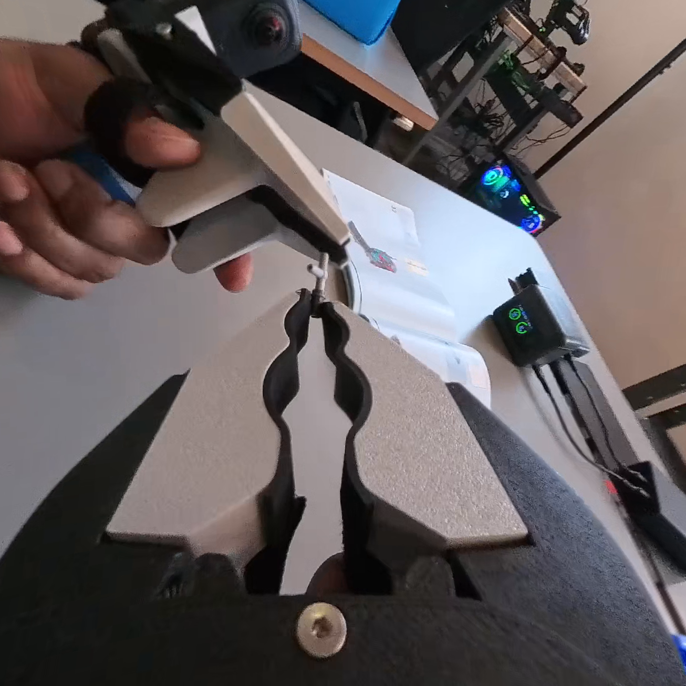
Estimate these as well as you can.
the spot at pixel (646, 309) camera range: 246.2 centimeters
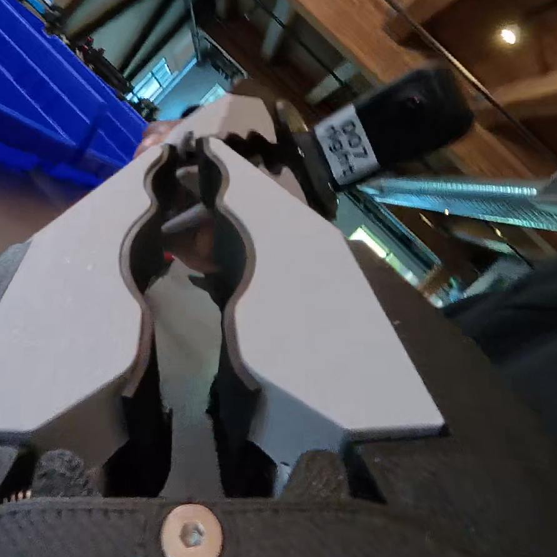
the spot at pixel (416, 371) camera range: 7.9 centimeters
